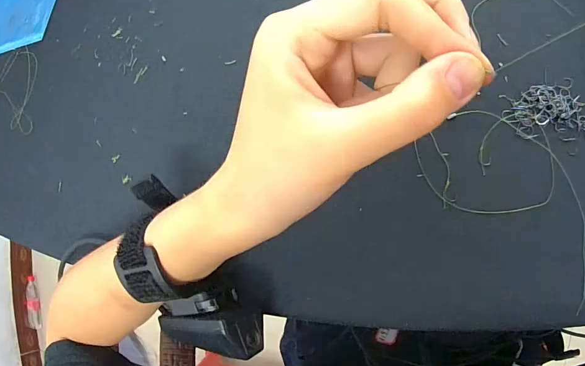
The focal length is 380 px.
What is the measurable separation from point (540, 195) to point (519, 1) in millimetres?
131

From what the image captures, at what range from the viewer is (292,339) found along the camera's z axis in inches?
19.22

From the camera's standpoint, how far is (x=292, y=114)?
123 mm

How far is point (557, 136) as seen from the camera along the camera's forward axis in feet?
0.614

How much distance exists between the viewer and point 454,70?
10.2 cm

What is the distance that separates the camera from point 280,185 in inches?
5.24

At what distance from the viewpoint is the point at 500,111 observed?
20.0cm

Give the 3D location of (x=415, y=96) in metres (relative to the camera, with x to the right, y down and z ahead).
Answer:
(0.036, -0.026, 0.107)

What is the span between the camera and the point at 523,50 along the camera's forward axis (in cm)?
19.6

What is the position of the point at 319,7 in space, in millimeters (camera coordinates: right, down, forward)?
(7, -57, 115)

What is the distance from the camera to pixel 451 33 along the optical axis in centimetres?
10.6

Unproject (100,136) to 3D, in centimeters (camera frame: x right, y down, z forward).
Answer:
(-16.0, -3.4, 28.3)

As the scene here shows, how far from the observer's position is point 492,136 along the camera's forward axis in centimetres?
20.0
